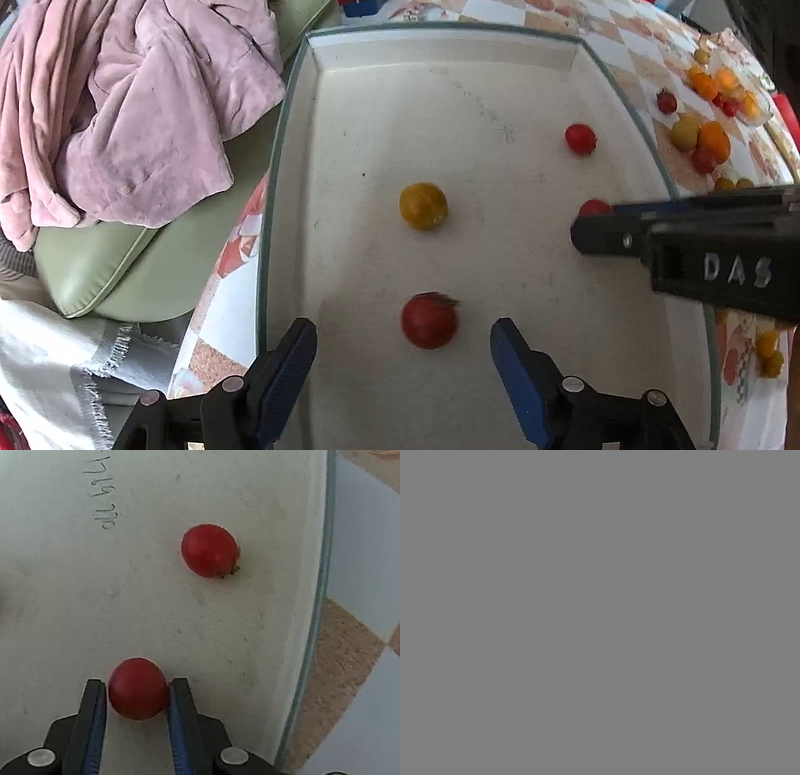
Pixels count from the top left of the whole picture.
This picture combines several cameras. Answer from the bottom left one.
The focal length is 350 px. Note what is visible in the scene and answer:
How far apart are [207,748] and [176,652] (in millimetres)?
51

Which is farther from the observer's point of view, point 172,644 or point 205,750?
point 172,644

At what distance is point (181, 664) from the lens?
131 millimetres

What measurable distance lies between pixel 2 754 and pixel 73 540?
4.00 inches

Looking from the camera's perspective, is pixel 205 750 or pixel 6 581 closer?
pixel 205 750

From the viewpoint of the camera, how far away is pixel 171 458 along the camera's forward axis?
0.480ft

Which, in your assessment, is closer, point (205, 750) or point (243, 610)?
point (205, 750)

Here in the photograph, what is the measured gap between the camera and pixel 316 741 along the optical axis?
12.6 centimetres

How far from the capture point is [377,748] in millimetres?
123

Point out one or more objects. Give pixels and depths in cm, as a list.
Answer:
- red tomato [138, 688]: 10.9 cm

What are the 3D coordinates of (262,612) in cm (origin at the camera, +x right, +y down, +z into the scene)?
(2.4, 0.0, 13.2)

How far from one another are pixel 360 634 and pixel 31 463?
0.173 meters

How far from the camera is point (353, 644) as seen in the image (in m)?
0.132

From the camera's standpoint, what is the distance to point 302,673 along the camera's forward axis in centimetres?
10.3

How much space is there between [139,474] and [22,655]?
0.095 m

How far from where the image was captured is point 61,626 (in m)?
0.136

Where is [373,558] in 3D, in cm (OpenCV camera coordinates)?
(7.6, -2.2, 13.8)

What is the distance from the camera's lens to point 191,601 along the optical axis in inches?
5.29
